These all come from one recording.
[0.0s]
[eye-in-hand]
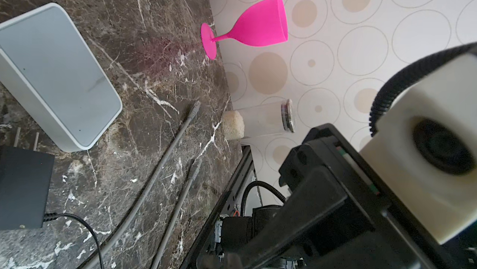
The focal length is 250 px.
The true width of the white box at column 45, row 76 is 7 cm.
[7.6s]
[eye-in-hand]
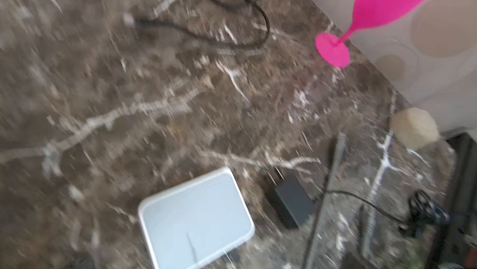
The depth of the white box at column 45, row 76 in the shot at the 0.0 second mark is 19 cm.
